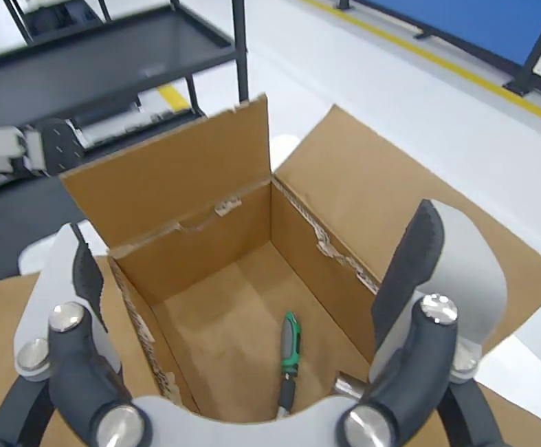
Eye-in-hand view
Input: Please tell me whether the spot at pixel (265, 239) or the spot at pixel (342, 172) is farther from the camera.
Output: the spot at pixel (265, 239)
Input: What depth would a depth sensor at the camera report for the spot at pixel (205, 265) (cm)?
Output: 49.9 cm
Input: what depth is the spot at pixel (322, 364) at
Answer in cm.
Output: 45.5 cm
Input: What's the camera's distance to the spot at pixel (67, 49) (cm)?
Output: 64.4 cm
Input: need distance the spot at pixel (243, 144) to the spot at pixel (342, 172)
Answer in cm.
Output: 12.4 cm
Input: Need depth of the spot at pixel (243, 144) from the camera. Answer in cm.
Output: 39.7 cm
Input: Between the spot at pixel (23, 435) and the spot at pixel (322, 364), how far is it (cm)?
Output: 42.6 cm
